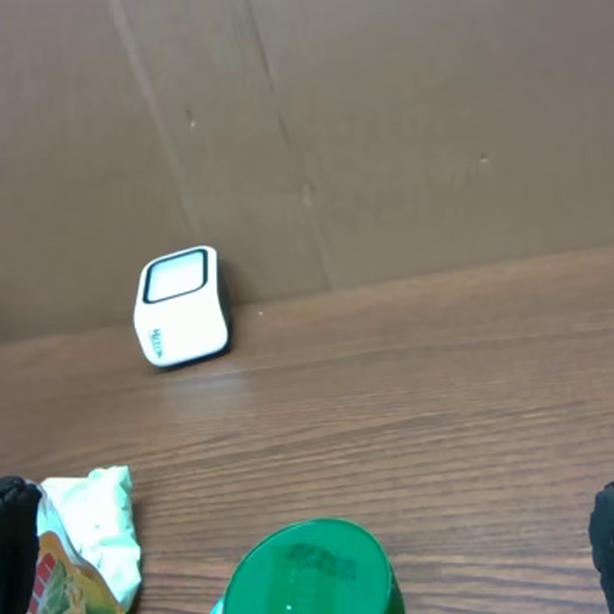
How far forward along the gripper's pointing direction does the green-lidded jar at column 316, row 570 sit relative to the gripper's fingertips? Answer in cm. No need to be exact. 8 centimeters.
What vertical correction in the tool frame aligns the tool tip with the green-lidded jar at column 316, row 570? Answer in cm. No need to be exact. Down by 11 centimeters.
